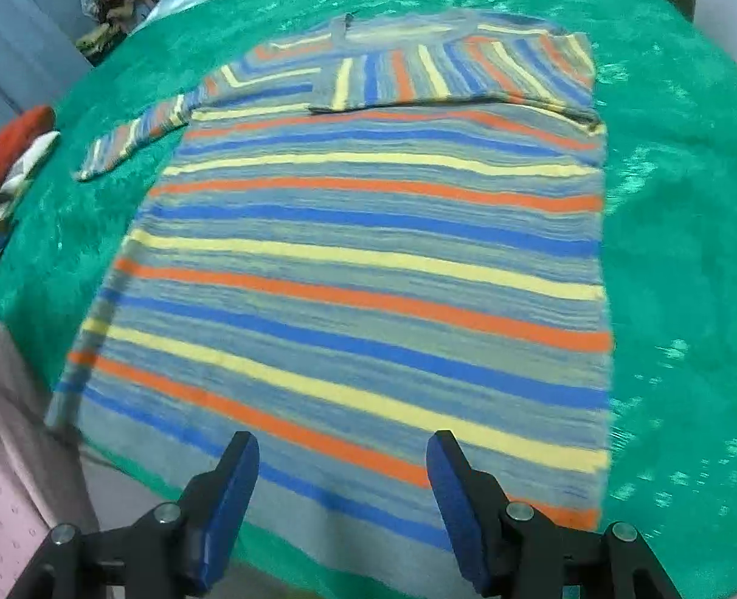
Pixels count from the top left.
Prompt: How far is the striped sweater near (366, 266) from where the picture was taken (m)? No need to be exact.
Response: approximately 0.21 m

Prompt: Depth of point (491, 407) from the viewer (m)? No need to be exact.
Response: approximately 0.16 m

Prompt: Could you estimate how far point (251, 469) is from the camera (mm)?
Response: approximately 100 mm

